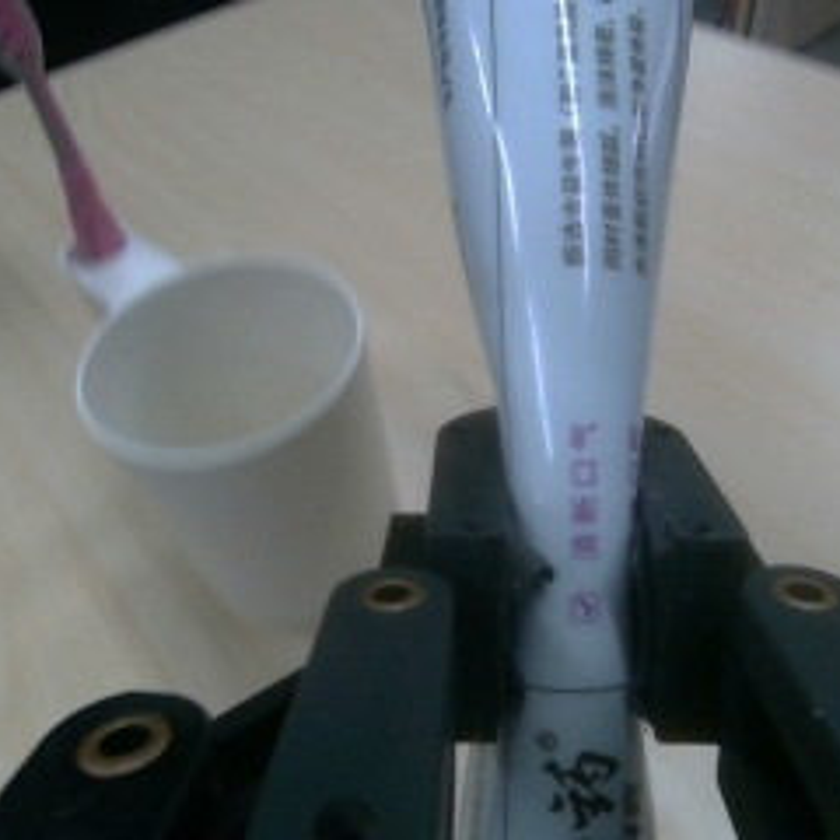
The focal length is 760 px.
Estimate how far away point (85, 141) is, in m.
0.472
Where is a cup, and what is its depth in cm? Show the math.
Position in the image: (229, 404)
Opposite edges: (202, 265), (270, 630)
Size in the image = √((270 − 202)² + (630 − 265)²) = 371 px
True size ≈ 11.8 cm
Distance from the camera = focal length × true size ÷ size in the image = 760 × 11.8 ÷ 371 = 24.2 cm
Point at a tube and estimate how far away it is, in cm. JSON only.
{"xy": [558, 71], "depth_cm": 7.1}
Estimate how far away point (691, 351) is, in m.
0.322
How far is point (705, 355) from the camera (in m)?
0.321
